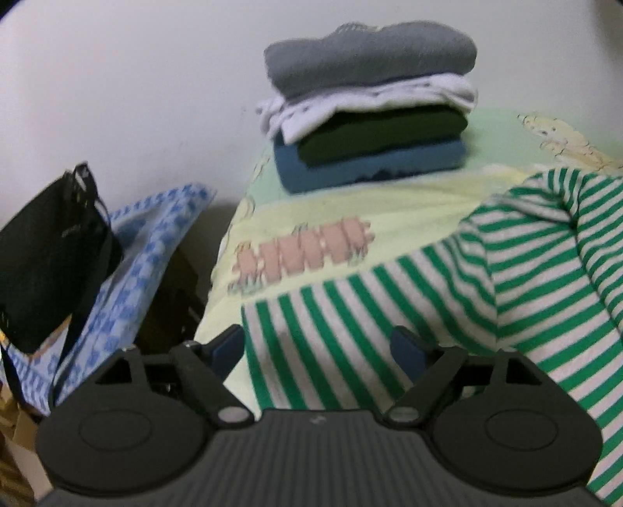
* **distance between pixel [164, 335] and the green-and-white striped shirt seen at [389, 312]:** 16.9 inches
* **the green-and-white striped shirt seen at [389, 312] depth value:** 7.4 inches
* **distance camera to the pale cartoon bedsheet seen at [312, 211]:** 12.2 inches
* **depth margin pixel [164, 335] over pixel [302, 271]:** 8.1 inches
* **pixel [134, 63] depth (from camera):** 14.2 inches
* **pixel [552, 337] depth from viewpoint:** 5.5 inches
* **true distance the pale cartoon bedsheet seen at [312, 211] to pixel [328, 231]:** 1.8 inches
